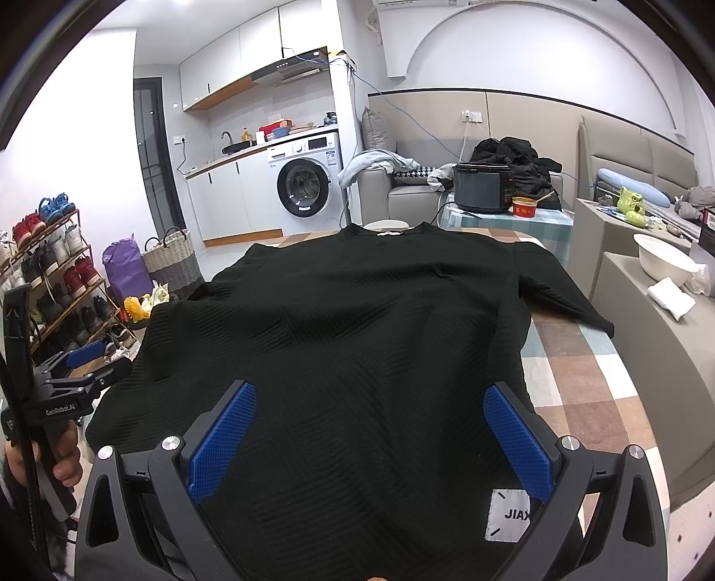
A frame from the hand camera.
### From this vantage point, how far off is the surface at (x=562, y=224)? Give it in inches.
40.5 in

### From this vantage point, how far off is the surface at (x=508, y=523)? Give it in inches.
5.4 in

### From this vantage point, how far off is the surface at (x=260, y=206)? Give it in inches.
101.9 in

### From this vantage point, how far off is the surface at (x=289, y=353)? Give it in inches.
12.9 in

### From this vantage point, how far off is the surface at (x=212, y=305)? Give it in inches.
14.4 in

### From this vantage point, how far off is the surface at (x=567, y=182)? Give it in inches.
88.3 in

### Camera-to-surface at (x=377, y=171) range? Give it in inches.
71.1 in

